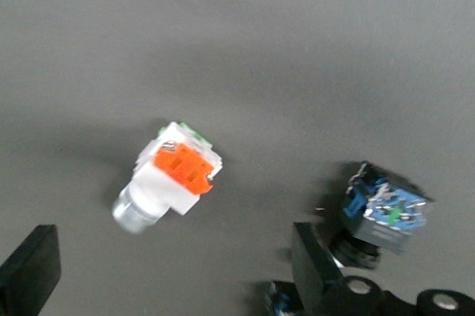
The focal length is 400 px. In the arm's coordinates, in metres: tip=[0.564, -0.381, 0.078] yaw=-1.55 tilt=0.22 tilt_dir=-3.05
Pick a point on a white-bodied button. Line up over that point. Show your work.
White-bodied button: pixel (169, 179)
Spot straight below the gripper: (181, 181)
Error right in the image ~ -0.007 m
Error up in the image ~ 0.001 m
Image right, in the arm's axes = (cos(yaw), sin(yaw)) = (cos(-1.55), sin(-1.55)) = (0.021, -1.000)
Image up, in the arm's axes = (-sin(yaw), cos(yaw)) = (1.000, 0.021)
Move = error right * image right + error up * image up = -0.007 * (0.021, -1.000) + 0.001 * (1.000, 0.021) = (0.001, 0.007) m
Goal = tip + move = (0.564, -0.381) + (0.001, 0.007) = (0.565, -0.374) m
Length of the move = sqrt(0.001**2 + 0.007**2) = 0.007 m
Lined up to begin with (within 0.02 m)? 0.007 < 0.02, so yes
